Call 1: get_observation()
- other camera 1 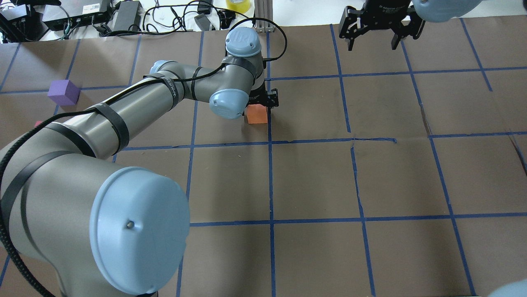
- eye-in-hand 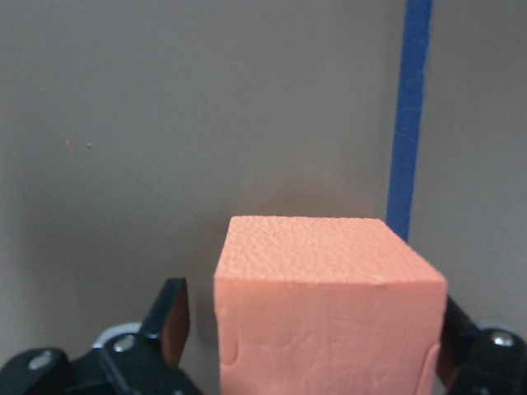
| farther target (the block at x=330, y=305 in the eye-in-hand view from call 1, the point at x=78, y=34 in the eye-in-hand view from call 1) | the point at x=78, y=34 in the eye-in-hand view from call 1 |
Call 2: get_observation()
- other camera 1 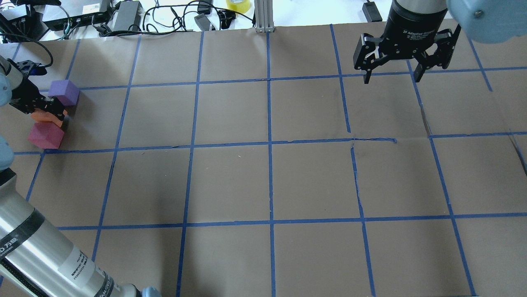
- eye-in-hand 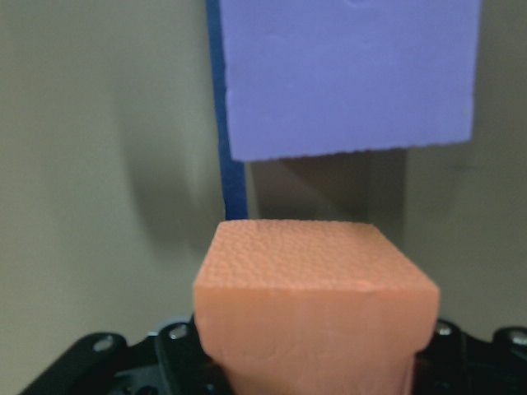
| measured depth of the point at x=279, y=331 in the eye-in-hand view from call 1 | 9.8 cm |
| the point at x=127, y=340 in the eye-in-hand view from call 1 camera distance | 10.3 cm |
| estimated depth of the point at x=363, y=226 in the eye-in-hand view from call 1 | 14.8 cm |
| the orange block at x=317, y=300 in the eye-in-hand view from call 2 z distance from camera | 9.5 cm |
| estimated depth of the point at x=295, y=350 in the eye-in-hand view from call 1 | 9.9 cm |
